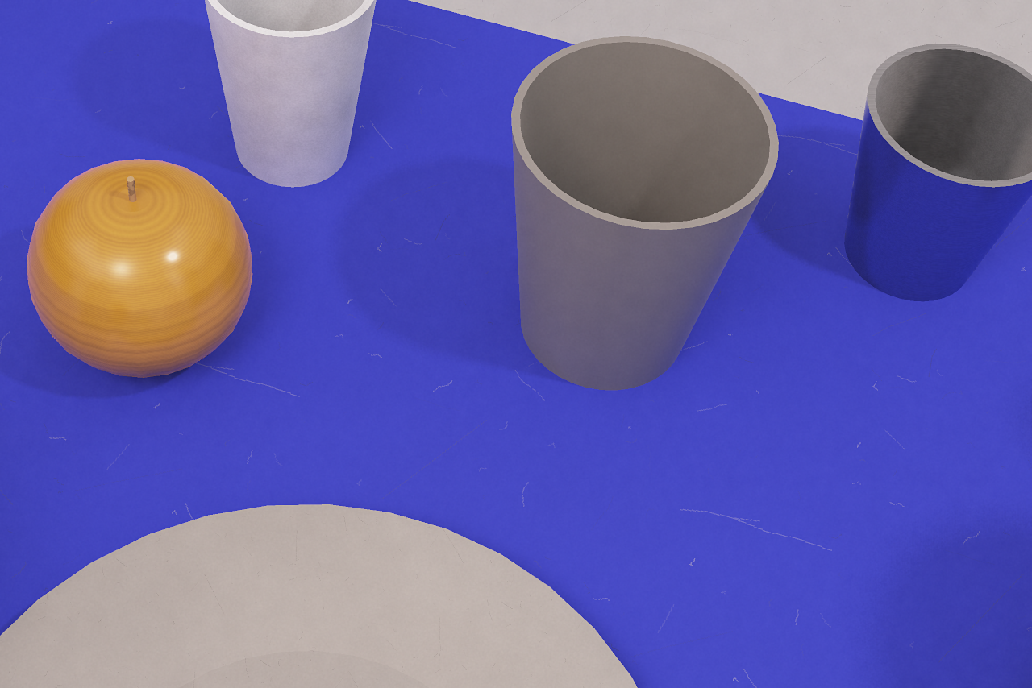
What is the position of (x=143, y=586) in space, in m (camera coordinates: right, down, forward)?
(-0.122, 0.080, 0.557)

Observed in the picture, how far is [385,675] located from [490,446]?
0.102 metres

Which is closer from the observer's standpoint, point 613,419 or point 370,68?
point 613,419

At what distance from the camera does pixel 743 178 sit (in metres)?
0.600

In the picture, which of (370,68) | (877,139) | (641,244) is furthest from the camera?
(370,68)

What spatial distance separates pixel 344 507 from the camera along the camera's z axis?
581 millimetres

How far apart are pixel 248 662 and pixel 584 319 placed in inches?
6.53

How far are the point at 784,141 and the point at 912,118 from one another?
0.068m

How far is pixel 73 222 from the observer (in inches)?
22.69

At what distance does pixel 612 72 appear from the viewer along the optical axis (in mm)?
609

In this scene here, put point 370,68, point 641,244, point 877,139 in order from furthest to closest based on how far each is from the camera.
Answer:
point 370,68
point 877,139
point 641,244

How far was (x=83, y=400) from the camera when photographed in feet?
2.016

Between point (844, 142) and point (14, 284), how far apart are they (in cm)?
35.2

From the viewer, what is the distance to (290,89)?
0.636m

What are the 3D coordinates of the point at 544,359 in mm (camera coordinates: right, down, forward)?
(11, 6, 640)

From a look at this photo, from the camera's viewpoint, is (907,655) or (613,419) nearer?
(907,655)

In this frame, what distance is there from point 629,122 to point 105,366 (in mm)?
209

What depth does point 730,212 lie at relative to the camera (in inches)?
21.85

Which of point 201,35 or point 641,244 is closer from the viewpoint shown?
point 641,244

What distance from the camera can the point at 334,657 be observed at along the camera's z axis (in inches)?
21.93

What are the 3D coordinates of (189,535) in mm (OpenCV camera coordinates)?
(-110, 64, 568)

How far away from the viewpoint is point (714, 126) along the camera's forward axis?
61.1 cm

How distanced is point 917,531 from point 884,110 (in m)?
0.168
